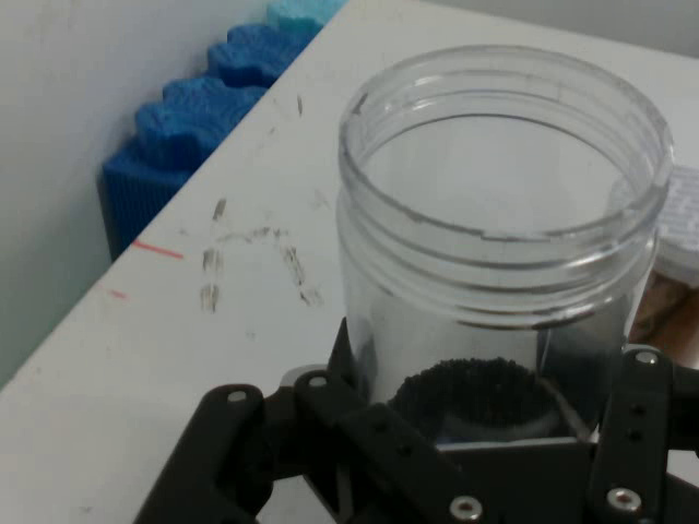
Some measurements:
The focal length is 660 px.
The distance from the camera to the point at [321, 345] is 0.353 m.
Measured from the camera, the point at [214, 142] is 0.568 m away.
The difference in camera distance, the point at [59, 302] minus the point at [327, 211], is 0.148 m.
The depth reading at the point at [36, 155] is 0.510 m.
